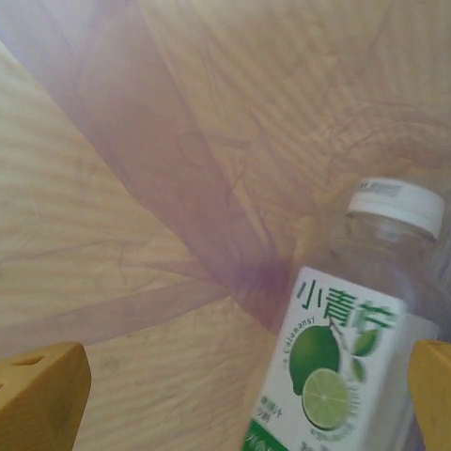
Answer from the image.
**Pretend the robot grabs the bin near (85, 236) and brings it to the bag near (179, 141). Does the gripper carry it left or right in the frame?**
right

**To be placed on the bin near (85, 236), does the bag near (179, 141) have to go down or up in the frame?**
down

